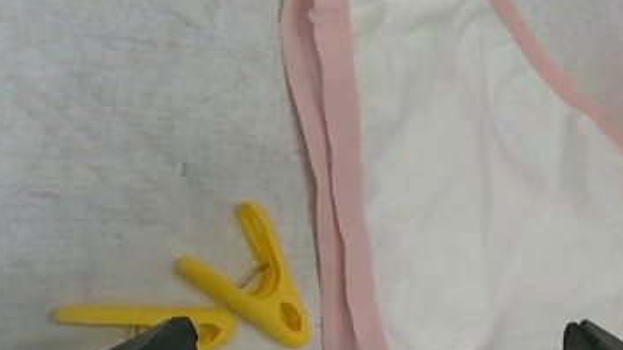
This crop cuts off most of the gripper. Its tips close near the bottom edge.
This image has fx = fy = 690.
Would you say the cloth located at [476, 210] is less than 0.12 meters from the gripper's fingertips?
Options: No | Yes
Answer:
No
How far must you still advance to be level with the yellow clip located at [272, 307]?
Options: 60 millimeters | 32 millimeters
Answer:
60 millimeters
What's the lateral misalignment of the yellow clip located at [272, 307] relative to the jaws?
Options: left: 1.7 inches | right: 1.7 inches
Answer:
left: 1.7 inches
